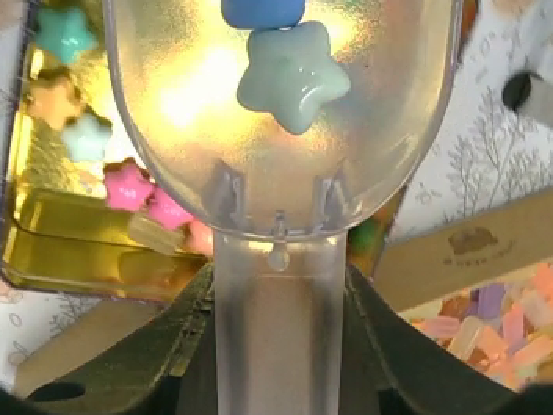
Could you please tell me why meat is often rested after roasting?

Resting lets the juices settle back through the meat, so less is lost when it is cut.

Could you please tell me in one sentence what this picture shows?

A gripper is holding a clear scoop with a pale teal star and a blue piece in it, above a tray of colorful star-shaped pieces.

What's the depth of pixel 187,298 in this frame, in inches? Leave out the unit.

4.5

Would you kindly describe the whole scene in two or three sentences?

A clear plastic scoop carrying a pale teal star and a blue piece is held by dark gripper fingers at the bottom of the view. Beneath it is a shiny, gold-toned tray with teal, orange and pink star-shaped pieces. The surface around it has a printed plant pattern, and many small pastel pieces lie beside a brown strip at the lower right.

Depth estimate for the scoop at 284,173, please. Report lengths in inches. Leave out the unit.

4.0

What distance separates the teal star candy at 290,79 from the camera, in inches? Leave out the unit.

3.7

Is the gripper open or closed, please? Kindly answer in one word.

Closed

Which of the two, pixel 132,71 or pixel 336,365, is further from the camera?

pixel 336,365

